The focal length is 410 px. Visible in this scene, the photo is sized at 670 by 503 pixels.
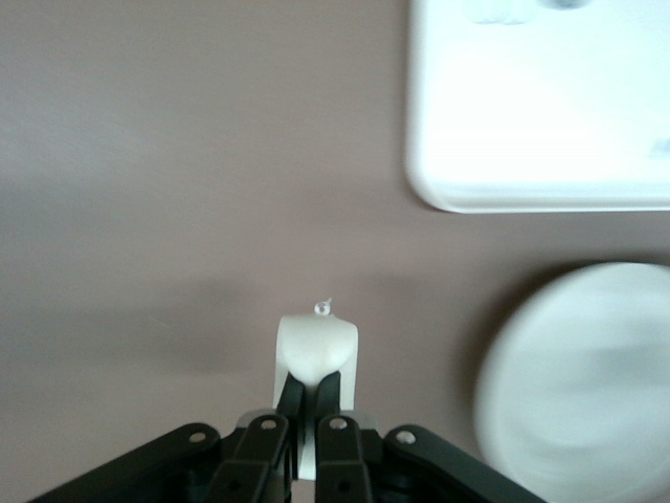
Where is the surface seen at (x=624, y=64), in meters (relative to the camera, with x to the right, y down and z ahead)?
(0.193, -0.129, 0.271)

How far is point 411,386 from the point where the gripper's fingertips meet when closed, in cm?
15.3

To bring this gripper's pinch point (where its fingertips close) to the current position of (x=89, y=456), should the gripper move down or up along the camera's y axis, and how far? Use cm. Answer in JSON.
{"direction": "down", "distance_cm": 7.4}

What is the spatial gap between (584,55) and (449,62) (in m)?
0.094

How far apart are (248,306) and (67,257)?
0.114 m

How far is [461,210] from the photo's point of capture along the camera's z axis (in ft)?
0.897

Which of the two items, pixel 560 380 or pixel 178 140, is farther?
pixel 560 380

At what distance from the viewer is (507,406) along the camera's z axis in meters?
0.303

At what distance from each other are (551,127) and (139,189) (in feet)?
0.888

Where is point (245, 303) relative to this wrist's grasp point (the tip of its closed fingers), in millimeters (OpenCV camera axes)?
(-51, -31, 105)

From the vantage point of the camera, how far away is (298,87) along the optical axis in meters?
0.249

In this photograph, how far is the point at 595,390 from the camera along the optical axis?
322mm

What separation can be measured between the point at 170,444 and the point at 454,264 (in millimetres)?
223

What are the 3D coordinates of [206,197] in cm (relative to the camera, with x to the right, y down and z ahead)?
(-8.2, -3.6, 25.3)

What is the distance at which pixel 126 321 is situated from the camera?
0.260 meters

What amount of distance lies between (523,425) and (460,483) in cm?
26.1

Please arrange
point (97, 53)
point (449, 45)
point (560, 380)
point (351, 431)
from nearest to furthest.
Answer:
1. point (351, 431)
2. point (97, 53)
3. point (449, 45)
4. point (560, 380)

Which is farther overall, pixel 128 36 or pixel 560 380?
pixel 560 380

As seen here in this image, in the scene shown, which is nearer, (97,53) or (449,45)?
(97,53)

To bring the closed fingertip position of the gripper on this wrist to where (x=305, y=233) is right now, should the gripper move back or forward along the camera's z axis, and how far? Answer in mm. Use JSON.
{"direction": "forward", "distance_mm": 102}

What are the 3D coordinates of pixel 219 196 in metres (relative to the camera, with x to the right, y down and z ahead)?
(-0.075, -0.037, 0.254)

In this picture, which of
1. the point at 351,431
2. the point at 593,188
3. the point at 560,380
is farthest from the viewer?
the point at 560,380

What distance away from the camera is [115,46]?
0.230 meters

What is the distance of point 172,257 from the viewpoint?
257 mm

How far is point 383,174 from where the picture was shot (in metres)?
0.266

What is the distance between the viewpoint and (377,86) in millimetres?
255

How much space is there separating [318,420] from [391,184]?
17.7cm
